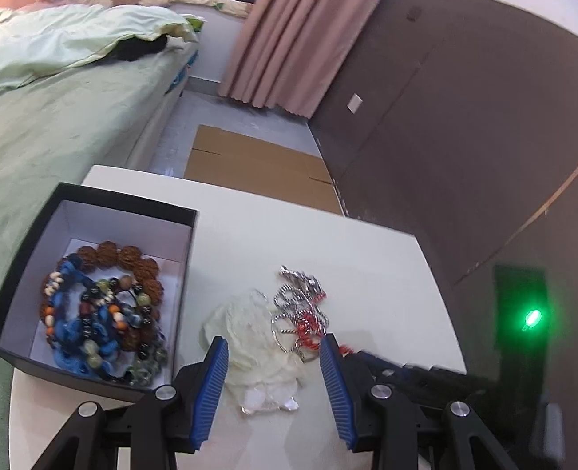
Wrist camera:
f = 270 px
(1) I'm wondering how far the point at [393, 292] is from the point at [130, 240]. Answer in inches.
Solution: 10.8 in.
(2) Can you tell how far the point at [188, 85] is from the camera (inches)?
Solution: 56.7 in.
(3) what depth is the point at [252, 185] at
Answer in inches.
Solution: 42.1 in.
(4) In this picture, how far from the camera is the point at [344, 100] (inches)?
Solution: 53.8 in.
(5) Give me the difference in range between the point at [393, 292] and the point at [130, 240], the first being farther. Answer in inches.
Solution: 4.8 in.
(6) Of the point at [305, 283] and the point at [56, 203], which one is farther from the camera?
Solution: The point at [305, 283].
